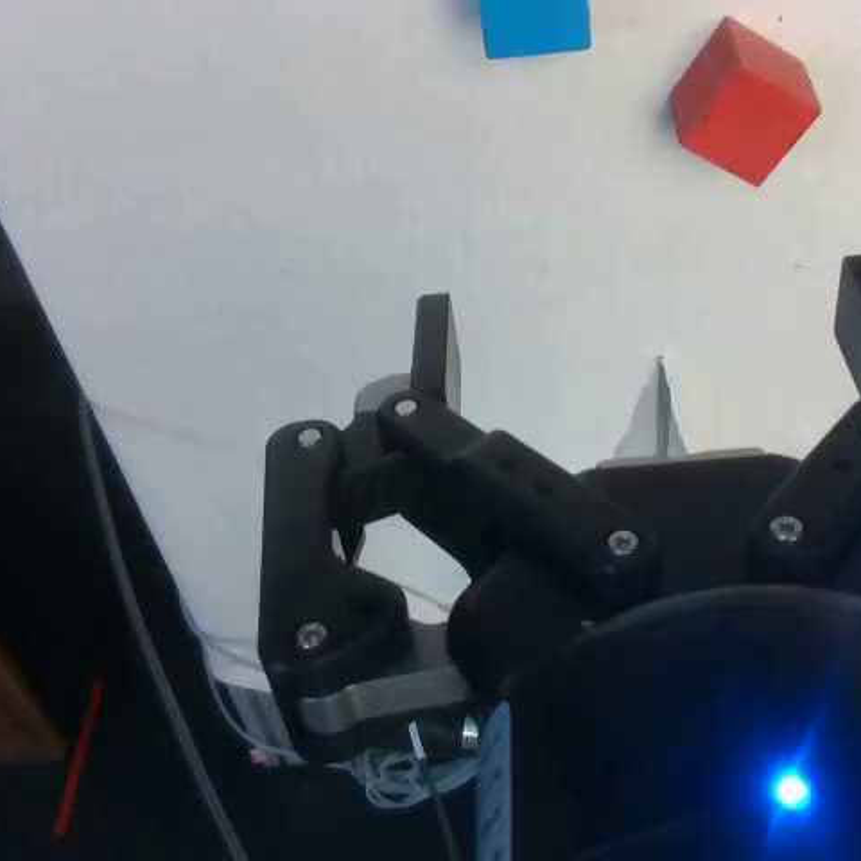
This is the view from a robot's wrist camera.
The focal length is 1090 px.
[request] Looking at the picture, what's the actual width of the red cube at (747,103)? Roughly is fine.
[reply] 7 cm
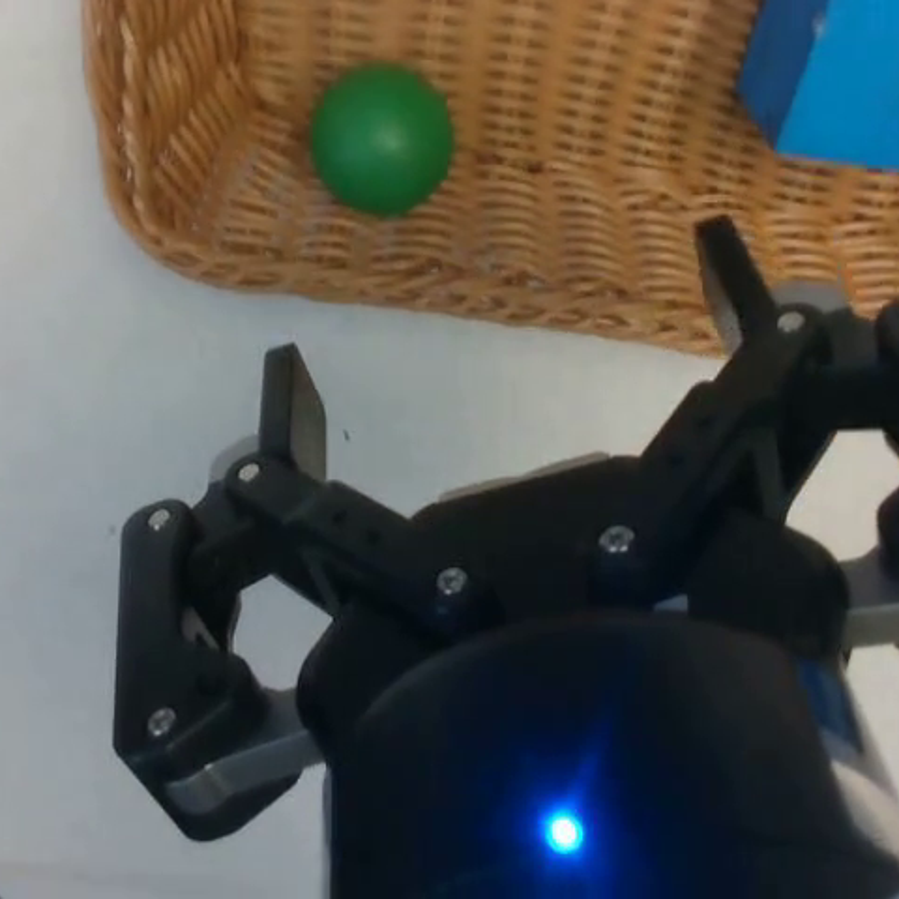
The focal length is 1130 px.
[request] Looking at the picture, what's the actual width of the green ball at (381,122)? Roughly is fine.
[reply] 4 cm
